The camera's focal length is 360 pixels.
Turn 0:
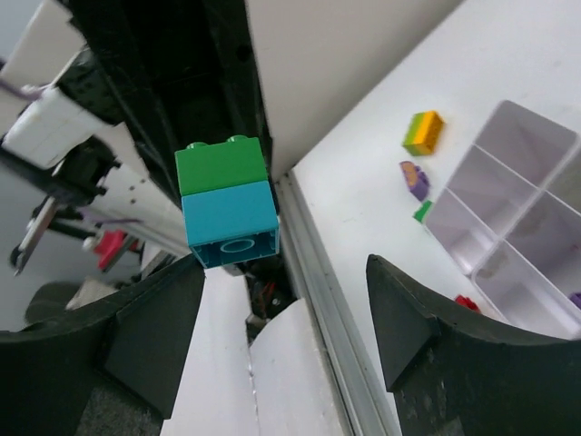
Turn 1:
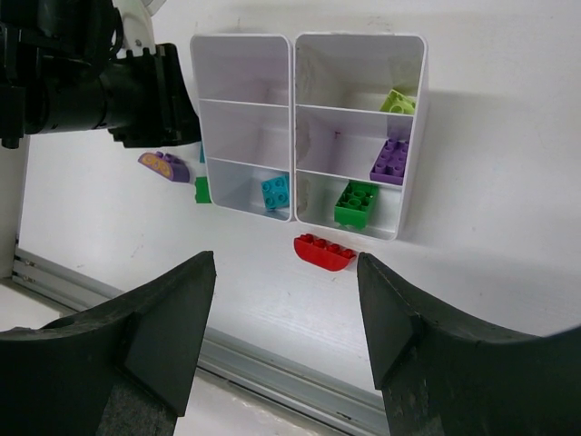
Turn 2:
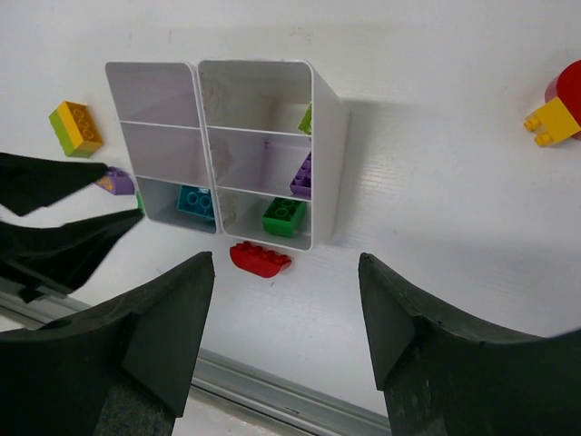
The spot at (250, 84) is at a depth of 32.0 centimeters.
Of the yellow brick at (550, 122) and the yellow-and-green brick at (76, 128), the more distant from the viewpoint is the yellow-and-green brick.
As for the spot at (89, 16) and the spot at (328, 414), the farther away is the spot at (89, 16).
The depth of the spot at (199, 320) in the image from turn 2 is 12.9 centimeters.
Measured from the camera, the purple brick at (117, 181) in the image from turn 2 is 45.2 centimeters away.
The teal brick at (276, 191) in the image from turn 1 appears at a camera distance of 39.2 centimeters.
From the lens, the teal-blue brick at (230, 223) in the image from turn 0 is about 12.2 centimeters away.
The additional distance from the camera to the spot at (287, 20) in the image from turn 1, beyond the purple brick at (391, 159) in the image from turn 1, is 7.7 centimeters.
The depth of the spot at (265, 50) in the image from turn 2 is 39.3 centimeters.
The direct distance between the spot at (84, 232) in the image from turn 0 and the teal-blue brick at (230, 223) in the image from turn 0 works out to 155.6 centimeters.
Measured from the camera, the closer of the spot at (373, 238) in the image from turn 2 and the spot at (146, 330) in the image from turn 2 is the spot at (146, 330) in the image from turn 2.
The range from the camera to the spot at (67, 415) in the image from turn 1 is 6.1 centimeters.
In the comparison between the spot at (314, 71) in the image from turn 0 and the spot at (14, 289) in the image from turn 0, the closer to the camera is the spot at (314, 71) in the image from turn 0.
